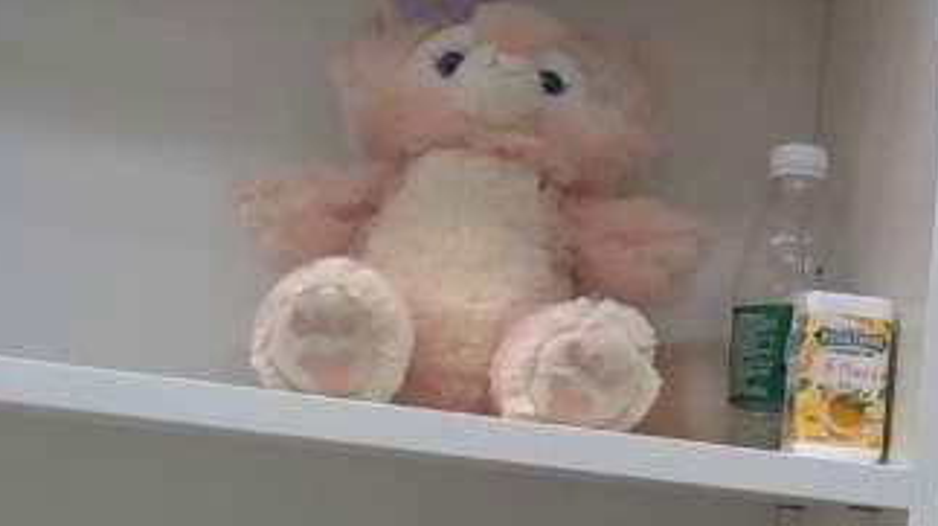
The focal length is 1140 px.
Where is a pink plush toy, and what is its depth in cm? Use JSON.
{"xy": [442, 257], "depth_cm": 57.4}
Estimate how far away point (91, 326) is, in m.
0.694
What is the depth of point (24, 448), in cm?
68.1
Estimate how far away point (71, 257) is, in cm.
69.7
